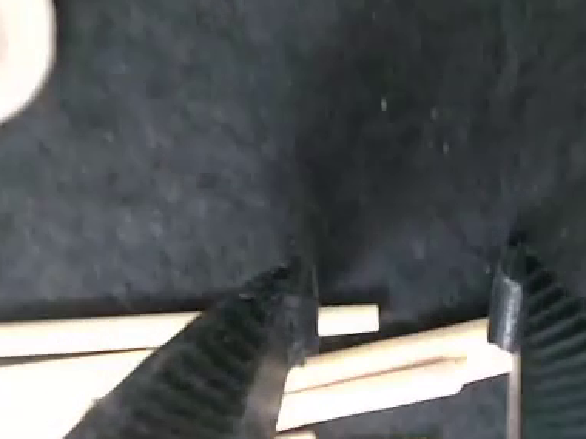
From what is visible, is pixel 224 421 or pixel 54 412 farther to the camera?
pixel 54 412

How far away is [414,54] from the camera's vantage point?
107mm

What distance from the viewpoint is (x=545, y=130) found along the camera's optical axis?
0.360 feet

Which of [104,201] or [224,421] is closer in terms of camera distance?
[224,421]

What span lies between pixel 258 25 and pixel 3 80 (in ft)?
0.14

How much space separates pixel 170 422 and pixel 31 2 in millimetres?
66

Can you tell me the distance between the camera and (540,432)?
8.8 centimetres

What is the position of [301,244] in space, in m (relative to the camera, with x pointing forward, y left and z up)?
(0.125, -0.002, -0.004)

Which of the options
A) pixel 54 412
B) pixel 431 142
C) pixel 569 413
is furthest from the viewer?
pixel 54 412

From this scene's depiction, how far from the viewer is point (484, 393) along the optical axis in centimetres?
13.5

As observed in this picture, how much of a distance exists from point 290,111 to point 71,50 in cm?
3.5

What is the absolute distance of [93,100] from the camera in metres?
0.12

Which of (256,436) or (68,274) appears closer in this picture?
(256,436)

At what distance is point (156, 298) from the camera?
0.14 m

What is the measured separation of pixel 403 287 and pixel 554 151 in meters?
0.04

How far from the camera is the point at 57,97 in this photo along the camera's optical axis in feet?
0.39

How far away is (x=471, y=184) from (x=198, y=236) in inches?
1.91

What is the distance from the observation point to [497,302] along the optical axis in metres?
0.12

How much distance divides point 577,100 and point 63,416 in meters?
0.12

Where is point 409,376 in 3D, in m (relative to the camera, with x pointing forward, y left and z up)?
(0.134, -0.022, -0.030)

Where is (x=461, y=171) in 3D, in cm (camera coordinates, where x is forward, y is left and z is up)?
(11.6, -2.8, 0.8)

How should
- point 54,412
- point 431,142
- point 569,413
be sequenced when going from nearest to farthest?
point 569,413
point 431,142
point 54,412

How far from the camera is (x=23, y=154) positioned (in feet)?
0.41
